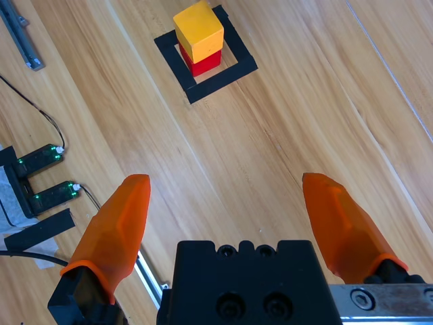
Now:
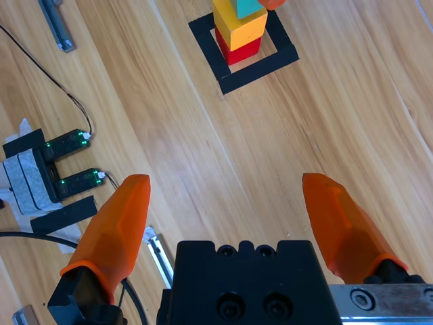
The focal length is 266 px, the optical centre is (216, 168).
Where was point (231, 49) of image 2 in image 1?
[194, 61]
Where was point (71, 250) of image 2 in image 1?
[48, 265]
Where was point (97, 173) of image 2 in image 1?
[72, 186]
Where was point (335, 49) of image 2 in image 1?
[289, 58]
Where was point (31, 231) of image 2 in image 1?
[5, 248]
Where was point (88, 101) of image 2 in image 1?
[60, 117]
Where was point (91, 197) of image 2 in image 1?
[67, 210]
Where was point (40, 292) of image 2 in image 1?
[17, 312]
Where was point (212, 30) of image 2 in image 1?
[176, 45]
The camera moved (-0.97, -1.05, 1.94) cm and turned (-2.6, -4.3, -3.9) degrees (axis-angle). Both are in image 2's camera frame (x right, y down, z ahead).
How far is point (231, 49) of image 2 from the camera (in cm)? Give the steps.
Same point in image 1: (194, 61)
Lens distortion: small
With the camera's turn undone = (194, 61) rotated by (2.6, 4.3, 3.9) degrees = (222, 46)
Parallax in x = 222 − 231 = -9 px, too small to triangulate
Depth by eye ≈ 27.8 cm
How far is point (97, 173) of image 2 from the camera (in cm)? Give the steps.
Same point in image 1: (72, 186)
Lens distortion: small
With the camera's turn undone = (72, 186) rotated by (2.6, 4.3, 3.9) degrees = (97, 165)
Parallax in y = 165 − 173 = -8 px, too small to triangulate
Depth by eye ≈ 32.1 cm
